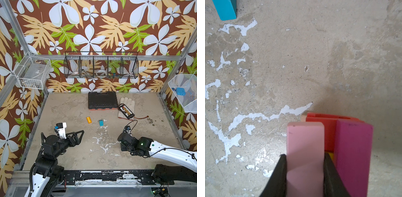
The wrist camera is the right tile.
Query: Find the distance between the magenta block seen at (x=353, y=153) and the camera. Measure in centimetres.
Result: 9.6 cm
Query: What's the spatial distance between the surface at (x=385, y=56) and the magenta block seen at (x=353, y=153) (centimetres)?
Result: 15.6 cm
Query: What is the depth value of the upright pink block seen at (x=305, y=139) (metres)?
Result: 0.083 m
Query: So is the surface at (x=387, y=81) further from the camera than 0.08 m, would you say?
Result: yes
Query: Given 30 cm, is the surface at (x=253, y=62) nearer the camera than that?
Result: yes
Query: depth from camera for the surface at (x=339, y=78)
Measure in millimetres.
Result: 176 mm
